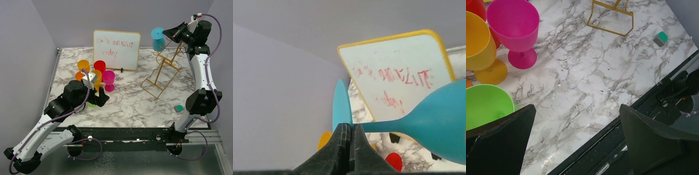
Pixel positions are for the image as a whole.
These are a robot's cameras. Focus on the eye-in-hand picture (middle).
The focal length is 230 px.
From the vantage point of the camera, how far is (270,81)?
3.011ft

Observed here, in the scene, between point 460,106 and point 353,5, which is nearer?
point 460,106

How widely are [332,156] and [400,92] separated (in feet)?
1.41

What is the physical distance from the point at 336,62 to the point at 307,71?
0.13 metres

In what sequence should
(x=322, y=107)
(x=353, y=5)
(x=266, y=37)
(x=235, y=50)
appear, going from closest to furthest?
1. (x=353, y=5)
2. (x=235, y=50)
3. (x=266, y=37)
4. (x=322, y=107)

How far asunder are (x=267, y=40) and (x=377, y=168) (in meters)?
0.93

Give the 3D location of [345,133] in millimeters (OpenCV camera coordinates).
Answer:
(-2, 23, 118)

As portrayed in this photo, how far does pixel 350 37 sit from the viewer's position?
0.72 meters

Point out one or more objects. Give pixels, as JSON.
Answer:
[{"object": "wine glass bowl", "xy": [455, 122]}]

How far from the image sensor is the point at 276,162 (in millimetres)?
907

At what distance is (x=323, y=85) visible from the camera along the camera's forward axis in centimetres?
102.5

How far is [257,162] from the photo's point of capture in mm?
874

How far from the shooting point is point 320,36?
777 millimetres

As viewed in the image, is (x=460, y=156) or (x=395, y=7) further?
(x=395, y=7)

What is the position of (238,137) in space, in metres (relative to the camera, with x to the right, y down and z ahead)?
(-0.398, 0.178, 0.849)

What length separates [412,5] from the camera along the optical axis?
0.47 metres

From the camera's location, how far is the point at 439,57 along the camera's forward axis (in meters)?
0.35

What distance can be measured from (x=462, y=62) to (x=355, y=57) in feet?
0.86
